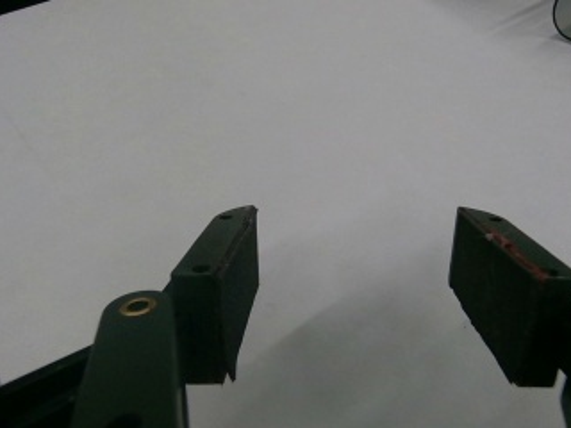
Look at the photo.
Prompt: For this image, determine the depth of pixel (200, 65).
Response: 23.9 cm

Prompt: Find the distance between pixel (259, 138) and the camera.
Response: 18.8 cm

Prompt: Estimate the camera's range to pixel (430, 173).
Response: 15.6 cm

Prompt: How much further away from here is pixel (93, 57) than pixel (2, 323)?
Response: 11.9 cm

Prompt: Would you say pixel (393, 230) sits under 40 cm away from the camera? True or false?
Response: True

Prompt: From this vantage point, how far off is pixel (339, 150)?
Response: 17.3 cm

